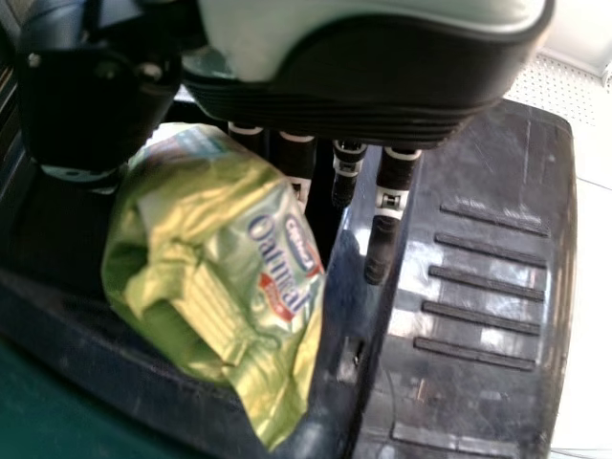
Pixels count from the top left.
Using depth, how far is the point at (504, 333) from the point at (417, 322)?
Straight line: 42 mm.
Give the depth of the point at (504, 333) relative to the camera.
Looks like 149 mm.
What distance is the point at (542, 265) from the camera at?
I'd say 158 mm.
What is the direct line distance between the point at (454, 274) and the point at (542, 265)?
Around 46 mm.
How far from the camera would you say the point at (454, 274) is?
Depth: 160 mm.
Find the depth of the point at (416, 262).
The camera is 163 mm from the point at (416, 262).
